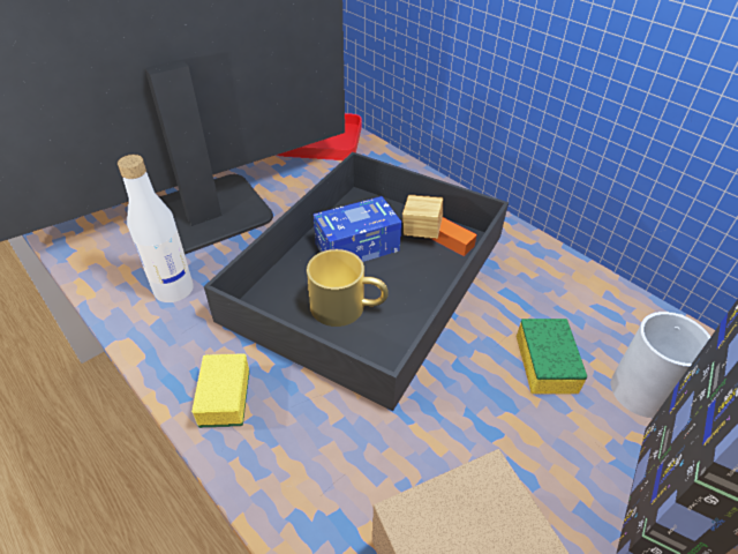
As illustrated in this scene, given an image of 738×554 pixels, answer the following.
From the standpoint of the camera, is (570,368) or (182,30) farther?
(182,30)

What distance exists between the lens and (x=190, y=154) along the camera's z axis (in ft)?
2.841

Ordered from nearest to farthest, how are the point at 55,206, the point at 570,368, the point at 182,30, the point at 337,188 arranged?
the point at 570,368
the point at 182,30
the point at 55,206
the point at 337,188

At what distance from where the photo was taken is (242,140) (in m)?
0.933

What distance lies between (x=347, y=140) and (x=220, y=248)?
1.319ft

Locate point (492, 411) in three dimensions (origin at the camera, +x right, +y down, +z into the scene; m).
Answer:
(0.160, 0.174, 0.708)

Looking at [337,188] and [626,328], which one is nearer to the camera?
[626,328]

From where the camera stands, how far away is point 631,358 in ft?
2.235

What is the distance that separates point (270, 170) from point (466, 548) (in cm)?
80.2

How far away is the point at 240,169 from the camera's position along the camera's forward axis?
1093mm

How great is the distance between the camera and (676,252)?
3.294 feet

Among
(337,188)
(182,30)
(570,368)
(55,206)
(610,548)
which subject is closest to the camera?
(610,548)

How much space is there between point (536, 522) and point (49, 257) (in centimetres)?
82.9

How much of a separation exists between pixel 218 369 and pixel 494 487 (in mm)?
366

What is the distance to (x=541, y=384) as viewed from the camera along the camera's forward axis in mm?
710

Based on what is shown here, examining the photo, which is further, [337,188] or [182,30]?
[337,188]

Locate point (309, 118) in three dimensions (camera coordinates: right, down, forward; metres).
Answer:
(-0.106, -0.283, 0.980)

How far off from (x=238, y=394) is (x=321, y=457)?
128mm

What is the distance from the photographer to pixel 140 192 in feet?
2.333

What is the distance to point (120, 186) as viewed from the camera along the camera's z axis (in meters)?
0.862

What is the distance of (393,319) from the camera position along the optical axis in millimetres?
814

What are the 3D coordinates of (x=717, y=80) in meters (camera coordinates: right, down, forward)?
(0.523, -0.295, 0.823)

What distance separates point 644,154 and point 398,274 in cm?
49.0
